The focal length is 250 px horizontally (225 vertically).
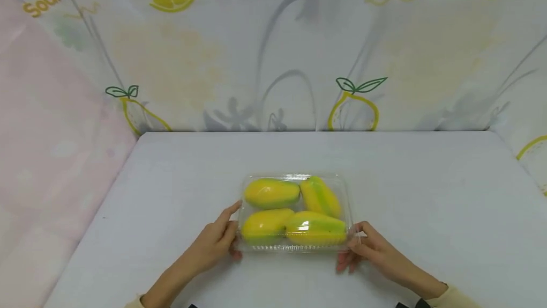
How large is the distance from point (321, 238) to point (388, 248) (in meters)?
0.10

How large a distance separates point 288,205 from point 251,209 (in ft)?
0.23

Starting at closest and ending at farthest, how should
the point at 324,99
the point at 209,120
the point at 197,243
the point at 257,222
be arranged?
1. the point at 197,243
2. the point at 257,222
3. the point at 324,99
4. the point at 209,120

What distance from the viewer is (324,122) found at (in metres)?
0.68

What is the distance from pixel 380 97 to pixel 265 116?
291 mm

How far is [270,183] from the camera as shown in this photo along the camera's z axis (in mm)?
488

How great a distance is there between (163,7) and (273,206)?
44.8cm

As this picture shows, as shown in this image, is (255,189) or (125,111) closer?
(255,189)

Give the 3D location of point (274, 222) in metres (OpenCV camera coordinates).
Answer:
(0.003, 0.137, 0.445)

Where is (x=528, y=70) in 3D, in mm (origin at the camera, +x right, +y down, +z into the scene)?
(562, -203, 530)

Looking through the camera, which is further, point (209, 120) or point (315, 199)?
point (209, 120)

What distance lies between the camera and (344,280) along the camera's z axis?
0.43 meters

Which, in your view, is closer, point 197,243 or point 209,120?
point 197,243

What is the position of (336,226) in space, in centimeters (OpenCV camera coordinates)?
(10.7, 13.7, 41.9)

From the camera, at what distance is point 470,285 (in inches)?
15.93

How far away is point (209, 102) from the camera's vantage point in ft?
2.13

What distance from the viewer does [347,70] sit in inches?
22.29

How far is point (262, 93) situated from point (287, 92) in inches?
2.39

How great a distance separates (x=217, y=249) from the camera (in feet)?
1.33

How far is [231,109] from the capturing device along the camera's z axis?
66.4cm

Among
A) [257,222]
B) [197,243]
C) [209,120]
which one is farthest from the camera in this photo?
[209,120]

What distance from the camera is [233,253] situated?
0.44m

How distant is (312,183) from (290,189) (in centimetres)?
4.6
